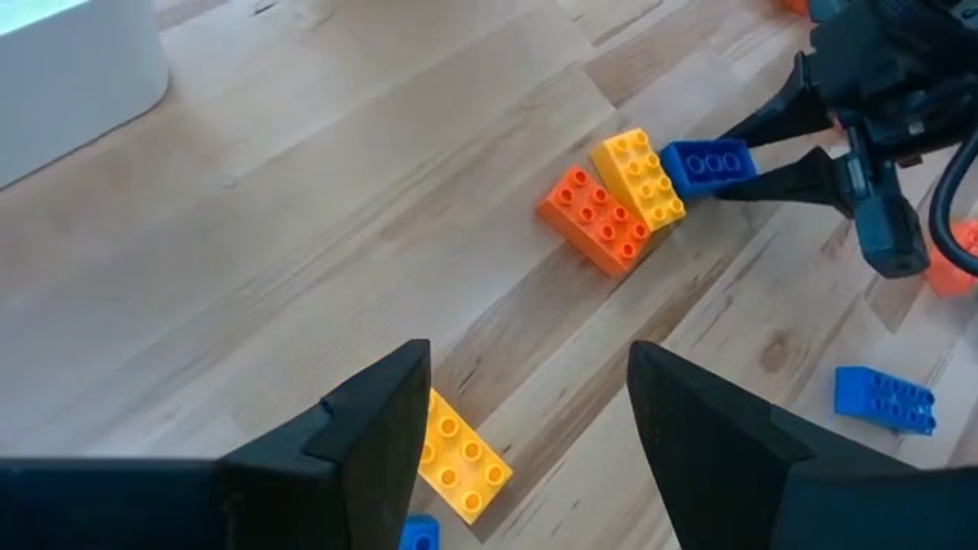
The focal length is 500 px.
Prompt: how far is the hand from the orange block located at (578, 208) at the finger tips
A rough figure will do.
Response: 19 cm.

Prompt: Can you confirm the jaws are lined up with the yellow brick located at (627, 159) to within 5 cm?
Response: No.

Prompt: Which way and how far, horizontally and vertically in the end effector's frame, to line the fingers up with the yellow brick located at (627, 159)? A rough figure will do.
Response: 7 cm right / 2 cm up.

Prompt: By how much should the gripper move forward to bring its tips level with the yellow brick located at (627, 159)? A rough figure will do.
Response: 22 cm.

